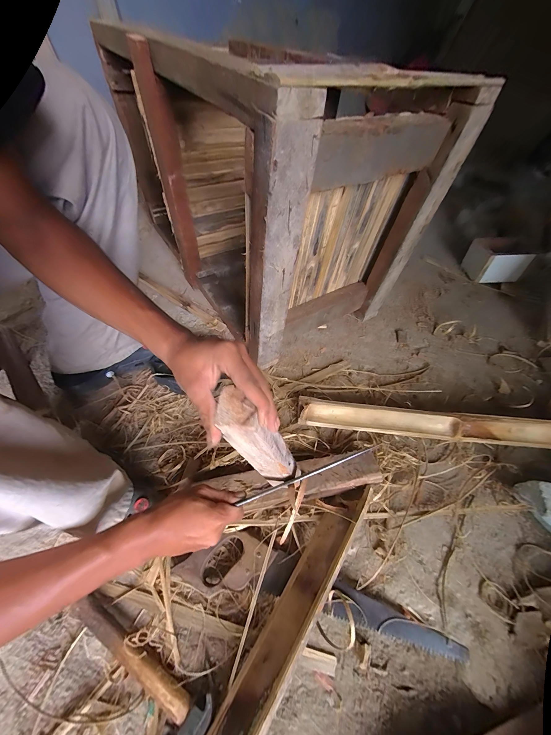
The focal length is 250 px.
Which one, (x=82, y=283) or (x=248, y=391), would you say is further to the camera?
(x=82, y=283)

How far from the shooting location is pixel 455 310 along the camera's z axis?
0.779m

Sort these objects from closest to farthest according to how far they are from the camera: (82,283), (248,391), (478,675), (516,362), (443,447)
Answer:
(248,391)
(82,283)
(478,675)
(443,447)
(516,362)

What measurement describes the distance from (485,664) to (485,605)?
0.215 feet

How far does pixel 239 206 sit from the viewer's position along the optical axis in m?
0.681

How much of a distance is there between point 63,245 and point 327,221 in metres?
0.397

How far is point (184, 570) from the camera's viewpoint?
1.256 feet

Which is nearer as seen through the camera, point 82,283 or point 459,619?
point 82,283

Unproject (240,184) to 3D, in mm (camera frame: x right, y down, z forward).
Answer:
(-90, -471, 637)

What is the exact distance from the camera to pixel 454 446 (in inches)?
20.38

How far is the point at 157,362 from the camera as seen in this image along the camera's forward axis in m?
0.584

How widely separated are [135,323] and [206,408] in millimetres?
129

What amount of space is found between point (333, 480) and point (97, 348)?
50.5 cm

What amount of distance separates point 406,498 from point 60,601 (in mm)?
495

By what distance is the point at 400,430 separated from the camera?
0.503 metres

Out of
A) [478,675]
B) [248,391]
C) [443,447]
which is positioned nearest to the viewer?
[248,391]

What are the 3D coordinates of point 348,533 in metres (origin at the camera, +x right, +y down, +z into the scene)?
(0.110, 0.251, 0.374)

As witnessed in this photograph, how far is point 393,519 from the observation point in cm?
42.6

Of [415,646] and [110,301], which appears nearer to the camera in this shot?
[110,301]

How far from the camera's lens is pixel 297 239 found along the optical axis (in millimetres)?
358

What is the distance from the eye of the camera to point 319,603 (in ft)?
1.090

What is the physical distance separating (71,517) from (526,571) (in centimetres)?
65.3

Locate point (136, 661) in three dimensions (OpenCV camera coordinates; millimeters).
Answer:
(-183, 388, 327)
